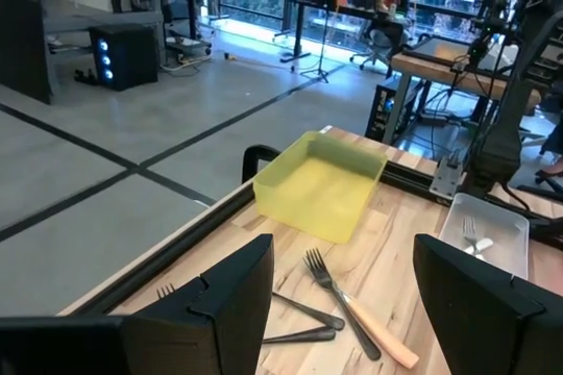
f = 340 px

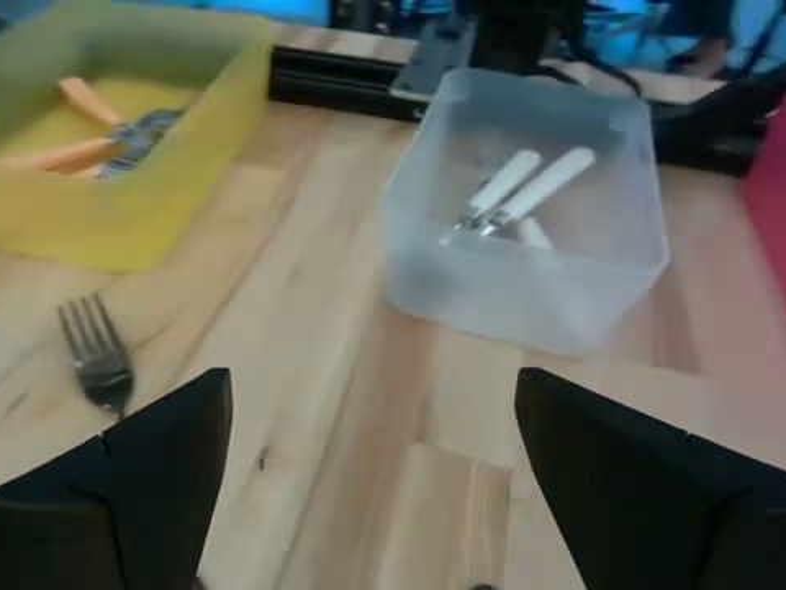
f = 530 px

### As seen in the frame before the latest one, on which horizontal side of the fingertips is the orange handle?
right

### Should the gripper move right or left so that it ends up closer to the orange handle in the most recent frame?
left

